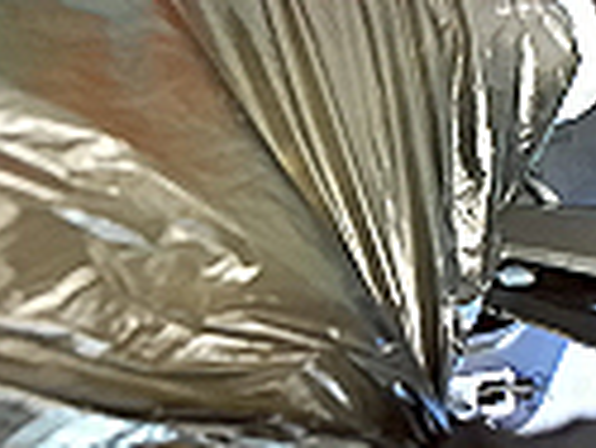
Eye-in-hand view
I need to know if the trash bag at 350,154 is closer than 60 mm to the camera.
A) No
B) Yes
A
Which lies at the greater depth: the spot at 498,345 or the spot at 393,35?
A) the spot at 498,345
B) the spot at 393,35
A
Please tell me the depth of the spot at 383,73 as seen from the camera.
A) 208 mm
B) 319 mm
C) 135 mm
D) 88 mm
C
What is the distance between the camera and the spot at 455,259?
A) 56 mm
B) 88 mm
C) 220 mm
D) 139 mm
D
